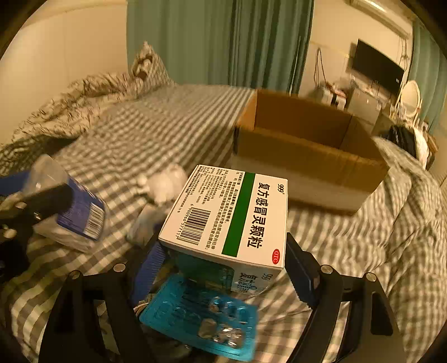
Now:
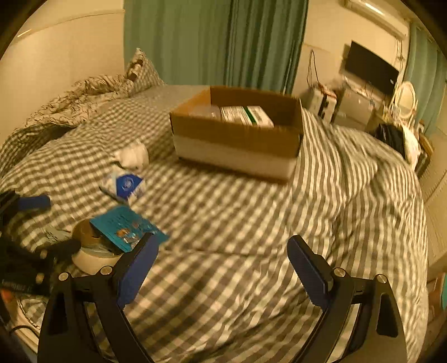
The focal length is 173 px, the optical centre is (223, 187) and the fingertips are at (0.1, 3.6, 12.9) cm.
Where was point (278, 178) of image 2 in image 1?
[349, 211]
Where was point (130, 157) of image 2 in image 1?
[165, 188]
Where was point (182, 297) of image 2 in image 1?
out of view
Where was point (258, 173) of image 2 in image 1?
[334, 207]
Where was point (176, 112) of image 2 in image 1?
[242, 126]
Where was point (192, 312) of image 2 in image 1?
out of view
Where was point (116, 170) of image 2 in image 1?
[147, 210]
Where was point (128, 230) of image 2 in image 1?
[210, 320]
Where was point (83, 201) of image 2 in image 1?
[105, 263]
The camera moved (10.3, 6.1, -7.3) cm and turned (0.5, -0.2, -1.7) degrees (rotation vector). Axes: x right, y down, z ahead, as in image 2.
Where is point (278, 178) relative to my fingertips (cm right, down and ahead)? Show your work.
In image 1: (349, 211)
Lens distortion: too large to triangulate
Depth by eye ≈ 28.7 cm
Right of the camera ≈ 9.5 cm
Down from the camera ≈ -1.5 cm
Offset = (right, down, depth) - fingertips = (9.5, -1.5, 28.7) - (0.1, 3.6, 12.9) = (9.4, -5.1, 15.8) cm
Between the fingers? no
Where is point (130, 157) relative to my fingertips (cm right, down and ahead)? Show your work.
In image 1: (165, 188)
Lens distortion: too large to triangulate
Depth by eye ≈ 30.2 cm
Right of the camera ≈ -18.3 cm
Down from the camera ≈ -5.9 cm
Offset = (right, down, depth) - fingertips = (-18.3, -5.9, 30.2) - (0.1, 3.6, 12.9) = (-18.4, -9.5, 17.3) cm
Between the fingers? no
